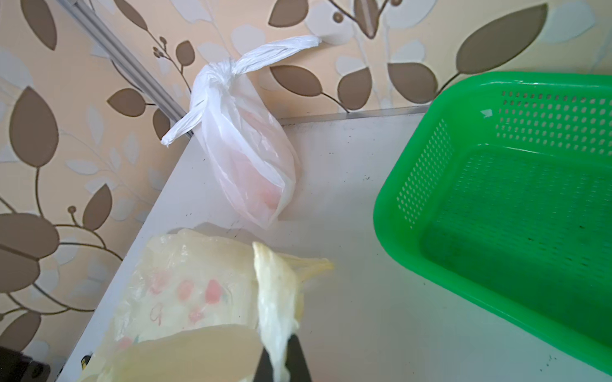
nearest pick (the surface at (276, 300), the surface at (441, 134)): the surface at (276, 300)
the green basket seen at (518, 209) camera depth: 378 mm
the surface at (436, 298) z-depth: 363 mm
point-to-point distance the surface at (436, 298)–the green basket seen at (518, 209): 147 mm
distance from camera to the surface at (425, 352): 338 mm
